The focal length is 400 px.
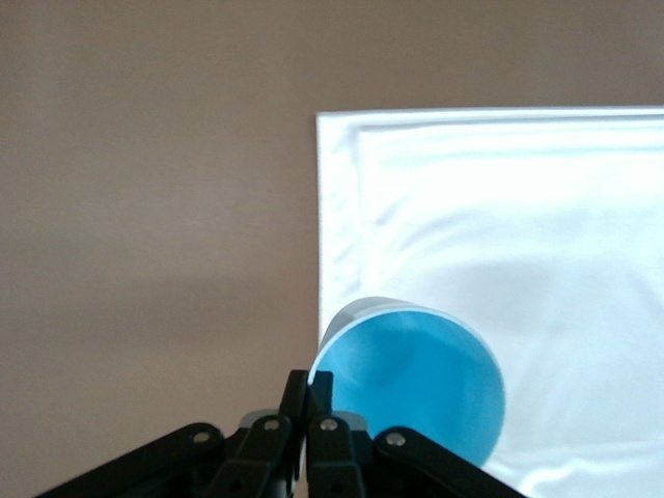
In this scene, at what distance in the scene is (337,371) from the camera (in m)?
0.22

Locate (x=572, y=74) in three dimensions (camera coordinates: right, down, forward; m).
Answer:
(0.237, -0.179, 0.398)

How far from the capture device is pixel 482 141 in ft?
1.32

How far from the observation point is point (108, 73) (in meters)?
0.40

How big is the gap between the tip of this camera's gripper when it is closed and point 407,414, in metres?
0.07

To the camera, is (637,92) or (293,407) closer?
(293,407)

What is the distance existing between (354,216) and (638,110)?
303 mm

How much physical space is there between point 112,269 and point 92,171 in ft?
0.34

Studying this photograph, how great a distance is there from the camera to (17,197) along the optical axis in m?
0.41

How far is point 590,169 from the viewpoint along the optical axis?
40.5cm

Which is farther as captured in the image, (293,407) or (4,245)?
(4,245)

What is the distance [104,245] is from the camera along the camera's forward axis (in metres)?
0.42

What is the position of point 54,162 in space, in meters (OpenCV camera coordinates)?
(-0.290, -0.094, 0.411)

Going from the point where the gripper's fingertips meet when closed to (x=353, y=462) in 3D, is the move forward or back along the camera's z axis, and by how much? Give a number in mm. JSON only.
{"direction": "back", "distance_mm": 70}

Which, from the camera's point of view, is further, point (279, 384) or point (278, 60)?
point (279, 384)

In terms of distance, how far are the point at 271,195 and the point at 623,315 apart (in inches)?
15.24

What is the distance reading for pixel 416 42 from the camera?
15.67 inches

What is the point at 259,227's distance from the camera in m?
0.41

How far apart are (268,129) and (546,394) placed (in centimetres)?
40.3

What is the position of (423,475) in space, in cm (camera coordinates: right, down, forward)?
(2.1, 5.3, 9.5)

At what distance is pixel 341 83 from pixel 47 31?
11.82 inches

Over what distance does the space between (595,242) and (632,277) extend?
0.180ft

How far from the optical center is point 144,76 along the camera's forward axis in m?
0.40

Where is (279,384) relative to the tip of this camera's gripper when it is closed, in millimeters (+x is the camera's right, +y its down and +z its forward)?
(-49, 77, 263)

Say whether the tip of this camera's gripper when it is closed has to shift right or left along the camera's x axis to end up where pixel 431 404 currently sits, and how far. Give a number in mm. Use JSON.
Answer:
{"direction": "right", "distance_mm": 58}
